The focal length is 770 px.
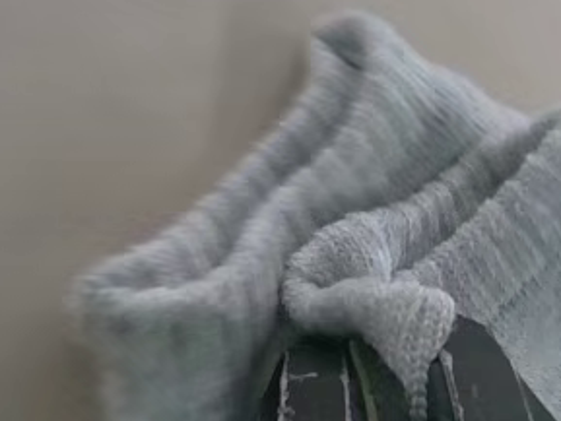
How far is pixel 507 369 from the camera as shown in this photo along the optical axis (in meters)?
0.071

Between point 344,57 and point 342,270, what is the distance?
3.5cm

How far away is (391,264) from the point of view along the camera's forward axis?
9.0cm

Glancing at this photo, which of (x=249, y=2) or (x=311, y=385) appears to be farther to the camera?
(x=249, y=2)

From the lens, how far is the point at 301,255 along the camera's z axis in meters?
0.089

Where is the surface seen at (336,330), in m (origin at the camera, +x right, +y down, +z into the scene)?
(0.006, 0.012, 0.078)

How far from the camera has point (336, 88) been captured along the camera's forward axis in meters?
0.107

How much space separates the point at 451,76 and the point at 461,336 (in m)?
0.045

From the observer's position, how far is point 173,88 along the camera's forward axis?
0.348 feet

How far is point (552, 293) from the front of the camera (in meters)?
0.100

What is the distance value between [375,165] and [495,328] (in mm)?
27

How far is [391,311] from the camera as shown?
7.7cm

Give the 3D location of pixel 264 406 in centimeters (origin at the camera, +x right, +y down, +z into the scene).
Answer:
(-0.1, 1.8, 6.9)

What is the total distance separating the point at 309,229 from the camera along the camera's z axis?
3.82 inches

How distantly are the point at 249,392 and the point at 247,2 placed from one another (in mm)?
59

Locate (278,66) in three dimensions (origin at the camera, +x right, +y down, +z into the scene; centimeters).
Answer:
(0.0, -2.1, 11.6)

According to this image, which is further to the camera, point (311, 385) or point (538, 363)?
point (538, 363)

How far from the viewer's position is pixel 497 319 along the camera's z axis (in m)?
0.097

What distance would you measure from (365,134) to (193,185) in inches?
0.95

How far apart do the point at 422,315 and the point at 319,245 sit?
0.061ft
